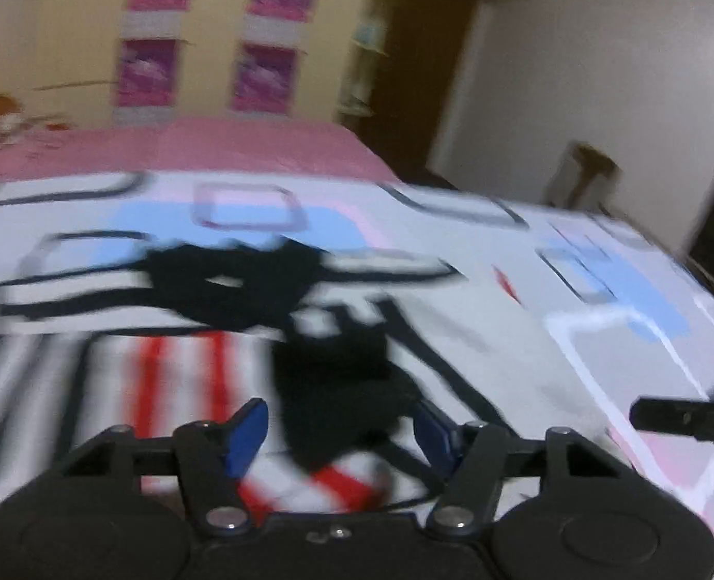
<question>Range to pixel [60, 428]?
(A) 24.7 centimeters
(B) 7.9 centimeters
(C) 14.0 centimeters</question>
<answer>C</answer>
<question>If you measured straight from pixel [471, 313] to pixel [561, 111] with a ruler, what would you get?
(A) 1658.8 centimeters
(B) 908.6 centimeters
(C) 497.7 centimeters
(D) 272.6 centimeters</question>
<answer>D</answer>
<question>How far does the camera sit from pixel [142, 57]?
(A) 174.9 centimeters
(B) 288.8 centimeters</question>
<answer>A</answer>
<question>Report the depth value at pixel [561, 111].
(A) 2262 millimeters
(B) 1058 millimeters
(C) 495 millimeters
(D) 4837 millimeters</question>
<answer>A</answer>
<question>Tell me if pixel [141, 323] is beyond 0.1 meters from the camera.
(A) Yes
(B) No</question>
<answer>A</answer>
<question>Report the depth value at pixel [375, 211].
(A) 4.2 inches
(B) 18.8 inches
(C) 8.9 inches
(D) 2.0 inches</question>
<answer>B</answer>
